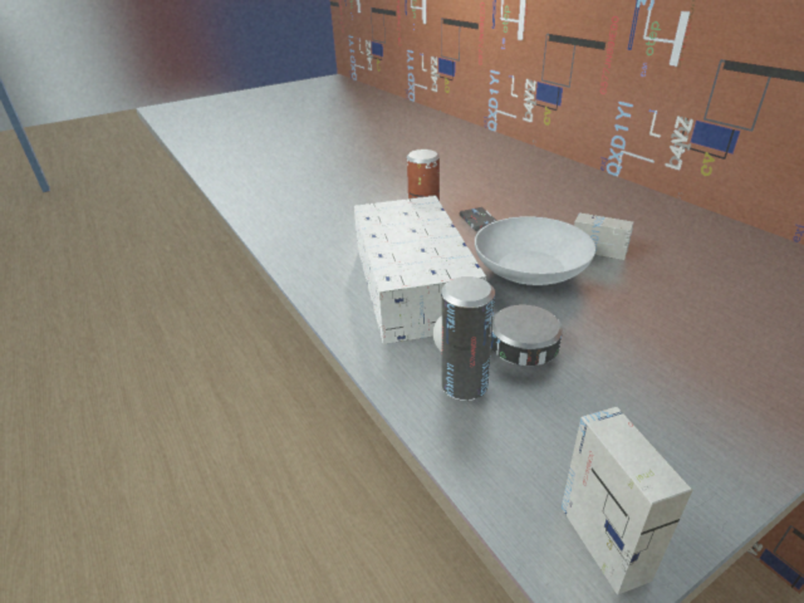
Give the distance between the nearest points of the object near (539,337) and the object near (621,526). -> About 17.5 cm
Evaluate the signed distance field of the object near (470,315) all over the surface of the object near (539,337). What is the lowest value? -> About 3.6 cm
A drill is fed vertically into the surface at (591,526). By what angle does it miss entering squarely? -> About 90 degrees
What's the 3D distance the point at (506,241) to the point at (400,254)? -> About 22.6 cm
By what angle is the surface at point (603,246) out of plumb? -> About 0 degrees
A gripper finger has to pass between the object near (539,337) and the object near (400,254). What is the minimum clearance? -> About 1.7 cm
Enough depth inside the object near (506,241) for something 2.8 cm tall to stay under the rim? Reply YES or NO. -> YES
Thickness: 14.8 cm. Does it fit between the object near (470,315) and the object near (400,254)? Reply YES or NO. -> NO
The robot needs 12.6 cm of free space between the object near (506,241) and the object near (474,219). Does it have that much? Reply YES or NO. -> NO
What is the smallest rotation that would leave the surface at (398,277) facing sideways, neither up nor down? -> About 90 degrees
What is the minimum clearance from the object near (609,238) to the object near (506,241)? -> About 0.8 cm
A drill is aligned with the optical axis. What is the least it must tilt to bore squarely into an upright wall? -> About 35 degrees
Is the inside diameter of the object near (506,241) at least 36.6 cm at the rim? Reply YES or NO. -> NO
